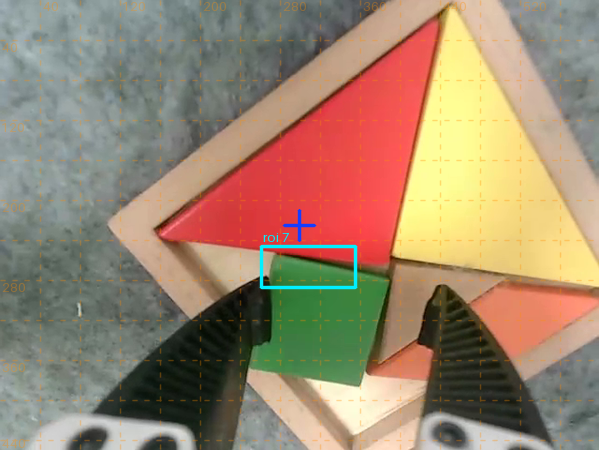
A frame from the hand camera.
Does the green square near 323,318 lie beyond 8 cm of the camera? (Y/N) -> Y.
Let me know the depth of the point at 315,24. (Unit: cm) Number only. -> 12.1
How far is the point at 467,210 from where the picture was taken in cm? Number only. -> 12.6
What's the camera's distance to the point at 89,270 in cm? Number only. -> 13.8
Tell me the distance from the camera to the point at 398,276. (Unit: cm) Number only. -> 13.1
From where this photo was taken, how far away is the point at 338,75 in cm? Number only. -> 11.7
